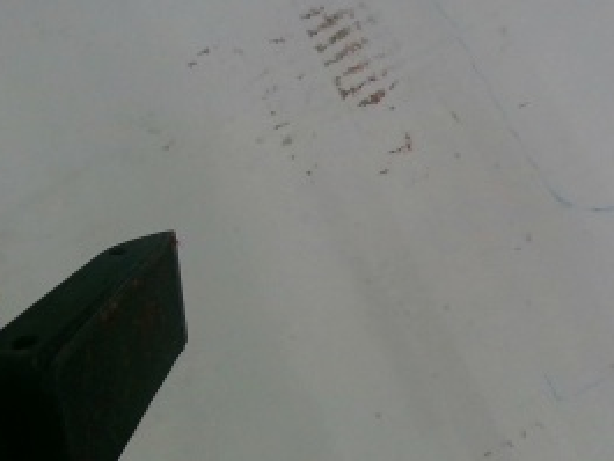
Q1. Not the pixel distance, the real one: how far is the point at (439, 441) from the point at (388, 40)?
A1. about 222 mm

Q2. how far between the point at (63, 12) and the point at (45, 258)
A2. about 151 mm

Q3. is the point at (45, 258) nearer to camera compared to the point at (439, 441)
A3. no

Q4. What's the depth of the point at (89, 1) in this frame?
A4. about 321 mm

